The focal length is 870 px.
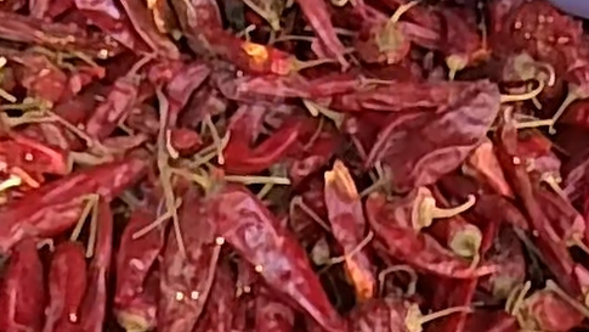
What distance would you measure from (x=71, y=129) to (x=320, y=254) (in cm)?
17.5

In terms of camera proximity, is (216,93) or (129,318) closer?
(129,318)

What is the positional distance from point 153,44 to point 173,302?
177 millimetres

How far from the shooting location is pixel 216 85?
0.576 m

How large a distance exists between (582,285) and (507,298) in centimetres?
4.7

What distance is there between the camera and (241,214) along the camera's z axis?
50.0cm

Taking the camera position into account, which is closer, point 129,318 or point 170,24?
point 129,318

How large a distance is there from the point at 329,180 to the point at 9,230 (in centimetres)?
19.1

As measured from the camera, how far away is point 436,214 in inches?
19.72

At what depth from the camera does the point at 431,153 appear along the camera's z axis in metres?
0.517

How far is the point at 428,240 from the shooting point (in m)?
0.501

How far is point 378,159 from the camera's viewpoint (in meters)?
0.535

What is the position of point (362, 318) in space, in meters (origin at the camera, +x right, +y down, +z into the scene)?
(0.039, 0.087, 0.496)

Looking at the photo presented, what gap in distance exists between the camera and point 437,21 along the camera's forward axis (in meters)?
0.597

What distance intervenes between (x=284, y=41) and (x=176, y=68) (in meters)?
0.079

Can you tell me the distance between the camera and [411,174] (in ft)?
1.705

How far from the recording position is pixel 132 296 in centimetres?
50.2

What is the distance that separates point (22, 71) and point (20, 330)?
0.541 feet

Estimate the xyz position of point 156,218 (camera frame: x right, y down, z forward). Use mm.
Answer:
(-83, 31, 522)

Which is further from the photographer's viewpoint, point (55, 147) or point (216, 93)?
point (216, 93)

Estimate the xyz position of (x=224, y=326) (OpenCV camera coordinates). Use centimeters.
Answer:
(-4.2, 9.5, 51.7)
